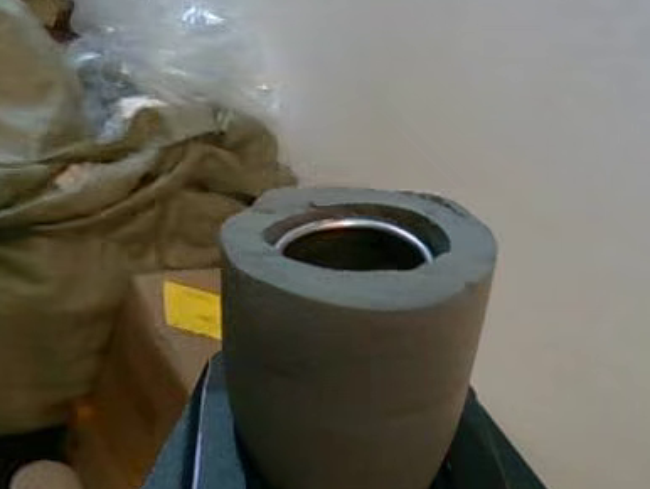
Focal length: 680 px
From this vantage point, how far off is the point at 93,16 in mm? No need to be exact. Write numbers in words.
One thousand eleven millimetres

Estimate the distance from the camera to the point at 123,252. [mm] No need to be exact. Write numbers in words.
Seven hundred seventy-nine millimetres

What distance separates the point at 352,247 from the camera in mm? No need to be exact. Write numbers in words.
Seventy-five millimetres

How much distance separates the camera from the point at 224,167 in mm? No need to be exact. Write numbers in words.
Eight hundred twenty-seven millimetres

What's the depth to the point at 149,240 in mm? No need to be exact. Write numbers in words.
Seven hundred ninety-six millimetres

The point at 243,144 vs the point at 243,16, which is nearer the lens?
The point at 243,144

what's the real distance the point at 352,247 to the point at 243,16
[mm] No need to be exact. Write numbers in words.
Nine hundred ninety-one millimetres

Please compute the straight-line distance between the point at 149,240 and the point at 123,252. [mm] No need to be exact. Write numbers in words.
Thirty-four millimetres

